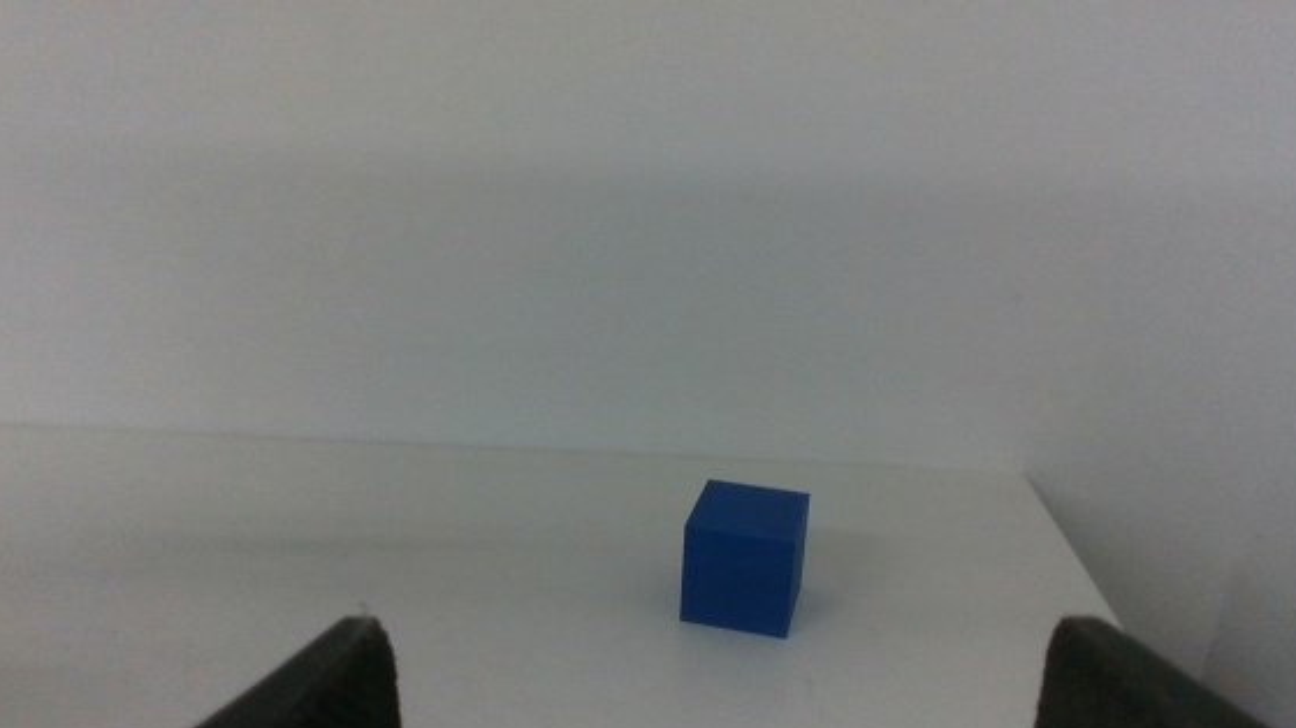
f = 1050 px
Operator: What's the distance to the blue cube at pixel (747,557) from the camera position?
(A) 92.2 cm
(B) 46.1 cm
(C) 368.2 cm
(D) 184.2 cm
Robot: B
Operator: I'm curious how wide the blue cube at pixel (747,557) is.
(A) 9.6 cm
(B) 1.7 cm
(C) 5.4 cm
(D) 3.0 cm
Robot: C
